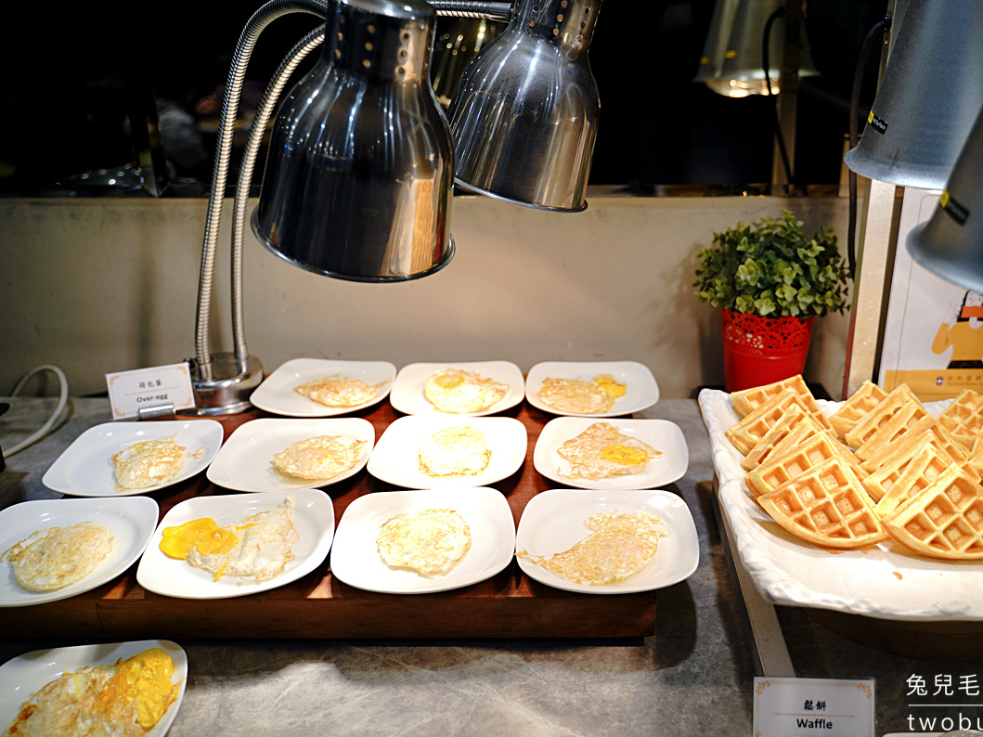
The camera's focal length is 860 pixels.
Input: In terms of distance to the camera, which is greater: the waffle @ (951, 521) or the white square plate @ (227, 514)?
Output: The white square plate
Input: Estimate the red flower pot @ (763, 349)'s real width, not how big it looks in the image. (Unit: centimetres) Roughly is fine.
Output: ~11 cm
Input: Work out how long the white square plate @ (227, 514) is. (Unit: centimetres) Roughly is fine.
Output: ~18 cm
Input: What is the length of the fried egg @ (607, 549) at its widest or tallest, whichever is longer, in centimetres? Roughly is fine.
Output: ~11 cm
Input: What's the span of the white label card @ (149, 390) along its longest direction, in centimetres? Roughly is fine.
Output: ~10 cm
